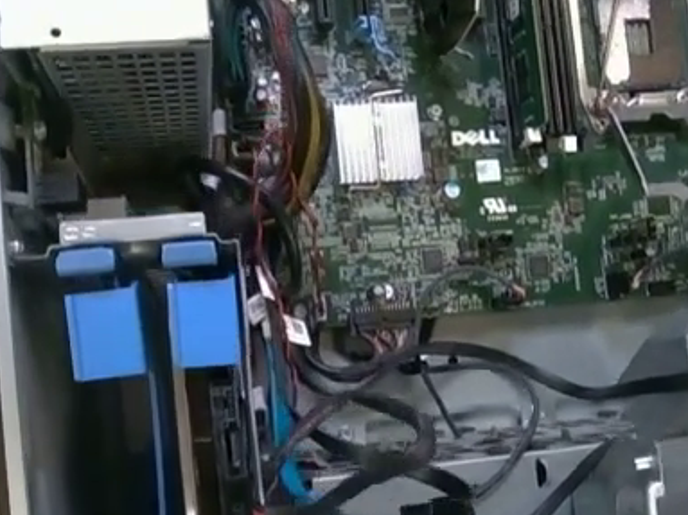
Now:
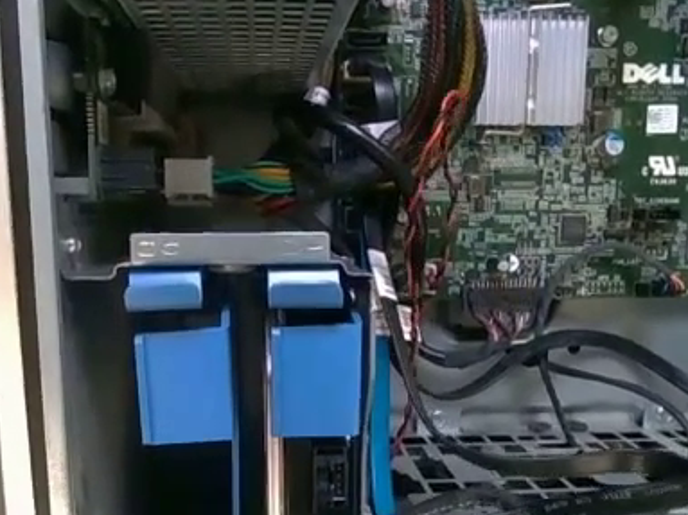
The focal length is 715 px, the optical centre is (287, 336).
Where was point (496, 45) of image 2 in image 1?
[348, 123]
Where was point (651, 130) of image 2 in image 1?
[481, 179]
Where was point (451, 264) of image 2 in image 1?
[337, 296]
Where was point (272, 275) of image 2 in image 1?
[164, 246]
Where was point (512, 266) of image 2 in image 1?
[388, 293]
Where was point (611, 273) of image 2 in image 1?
[469, 293]
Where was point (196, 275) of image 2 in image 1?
[109, 250]
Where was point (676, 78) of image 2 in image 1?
[493, 139]
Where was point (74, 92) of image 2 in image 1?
[16, 138]
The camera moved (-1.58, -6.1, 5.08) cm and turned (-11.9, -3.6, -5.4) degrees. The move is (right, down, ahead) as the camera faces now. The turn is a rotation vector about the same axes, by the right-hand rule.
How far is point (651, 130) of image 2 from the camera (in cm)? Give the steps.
In image 1: (481, 179)
Lens distortion: small
Without the rotation = (481, 179) rotated by (11.9, 3.6, 5.4) degrees = (568, 32)
Shift in y = 32 - 130 = -98 px
Pixels from centre = 32 - 336 = -304 px
Depth = (focal length * move down - pixels from centre * move ahead) / shift = (715 * (-6.1) - (-304) * 5.08) / (-98) = (-4361.5 - (-1544.32)) / (-98) = -2817.18 / (-98) = 28.7 cm
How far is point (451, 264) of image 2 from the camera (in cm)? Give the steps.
In image 1: (337, 296)
Lens distortion: small
Without the rotation = (337, 296) rotated by (11.9, 3.6, 5.4) degrees = (396, 150)
Shift in y = 150 - 264 = -114 px
Pixels from centre = 150 - 336 = -186 px
Depth = (focal length * move down - pixels from centre * move ahead) / shift = (715 * (-6.1) - (-186) * 5.08) / (-114) = (-4361.5 - (-944.88)) / (-114) = -3416.62 / (-114) = 30.0 cm
